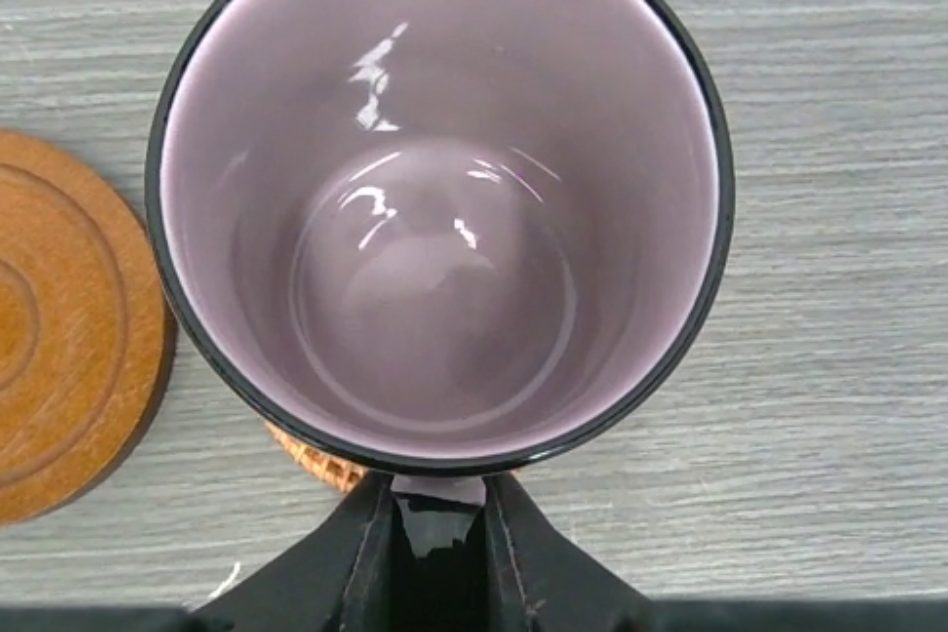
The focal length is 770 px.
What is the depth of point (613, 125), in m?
0.128
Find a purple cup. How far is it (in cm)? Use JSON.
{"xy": [441, 162], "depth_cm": 14.9}
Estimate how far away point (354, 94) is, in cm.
13.8
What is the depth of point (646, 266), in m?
0.122
